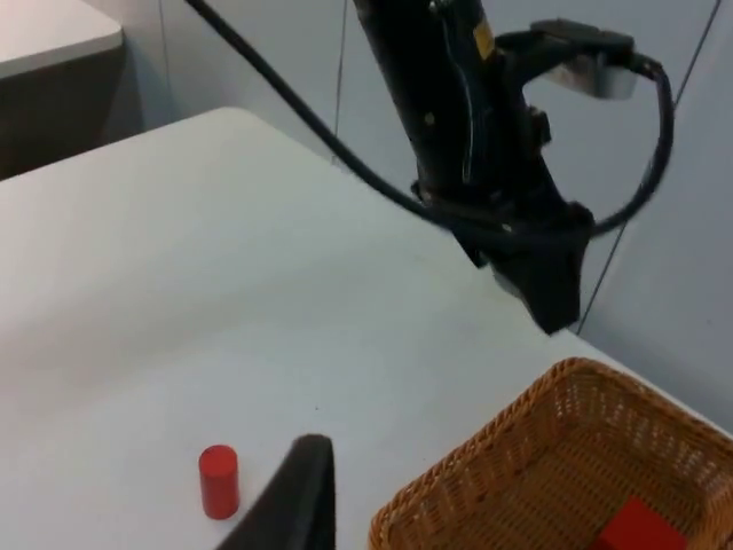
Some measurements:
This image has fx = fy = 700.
What's the range from the camera to the cylinder (m)? Roughly is fine. Answer in JSON. Answer: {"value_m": 0.52}
What is the direct line distance between the cylinder at (218,481) and the basket at (504,458) (m)? Roughly is fine. Answer in JSON. Answer: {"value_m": 0.23}
Tell me if the cylinder would slide into a 0.05 m opening without touching the sides. Answer in JSON. Answer: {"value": true}
So how far away from us is the basket in this picture (m)? Roughly is fine. Answer in JSON. Answer: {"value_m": 0.58}
